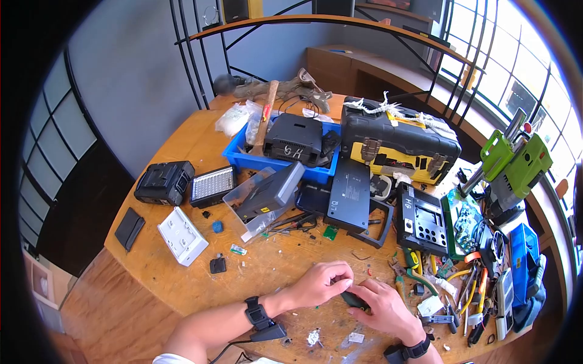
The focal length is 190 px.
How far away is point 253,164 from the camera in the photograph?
53.1 cm

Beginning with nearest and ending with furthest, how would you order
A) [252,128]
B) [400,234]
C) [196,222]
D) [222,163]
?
[400,234], [196,222], [252,128], [222,163]

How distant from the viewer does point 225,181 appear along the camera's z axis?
477 millimetres

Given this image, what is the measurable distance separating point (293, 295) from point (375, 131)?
40.2cm

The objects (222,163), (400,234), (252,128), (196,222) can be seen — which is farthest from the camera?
(222,163)

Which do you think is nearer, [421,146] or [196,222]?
[421,146]

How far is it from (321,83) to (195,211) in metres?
1.61

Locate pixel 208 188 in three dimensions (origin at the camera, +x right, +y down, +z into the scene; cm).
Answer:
(-25.9, -3.7, 46.5)

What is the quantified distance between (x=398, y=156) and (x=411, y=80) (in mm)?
1083

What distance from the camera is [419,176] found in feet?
1.59

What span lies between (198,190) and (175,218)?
0.10 meters

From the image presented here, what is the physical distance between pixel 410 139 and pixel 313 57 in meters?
1.51

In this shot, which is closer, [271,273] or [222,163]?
[271,273]

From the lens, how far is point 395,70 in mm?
1041

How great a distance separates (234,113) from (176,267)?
0.58 meters

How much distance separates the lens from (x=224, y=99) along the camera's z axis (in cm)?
97.6

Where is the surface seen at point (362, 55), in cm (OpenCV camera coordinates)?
(49.6, -124.6, 117.0)

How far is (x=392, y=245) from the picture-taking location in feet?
1.37

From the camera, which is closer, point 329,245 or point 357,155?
point 329,245

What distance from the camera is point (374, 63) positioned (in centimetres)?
107.9

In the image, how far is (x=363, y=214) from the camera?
0.39m

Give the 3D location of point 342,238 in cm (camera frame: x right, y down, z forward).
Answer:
(9.3, 8.5, 43.2)

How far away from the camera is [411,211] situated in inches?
16.24
